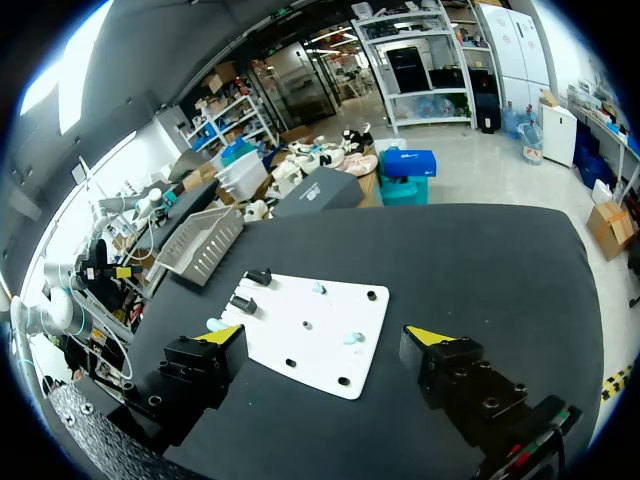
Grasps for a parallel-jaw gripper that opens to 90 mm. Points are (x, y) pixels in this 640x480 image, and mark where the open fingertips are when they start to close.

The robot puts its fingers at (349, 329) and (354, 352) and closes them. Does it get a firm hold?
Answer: Yes

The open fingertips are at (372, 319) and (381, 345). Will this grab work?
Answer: No

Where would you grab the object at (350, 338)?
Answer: [[354, 327], [356, 352]]

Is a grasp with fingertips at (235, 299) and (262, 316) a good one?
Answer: Yes

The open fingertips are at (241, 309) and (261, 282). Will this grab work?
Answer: No

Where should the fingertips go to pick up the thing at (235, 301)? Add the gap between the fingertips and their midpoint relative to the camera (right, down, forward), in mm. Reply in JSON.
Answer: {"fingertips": [[237, 321], [257, 293]], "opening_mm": 64, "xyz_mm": [-139, 102, 353]}

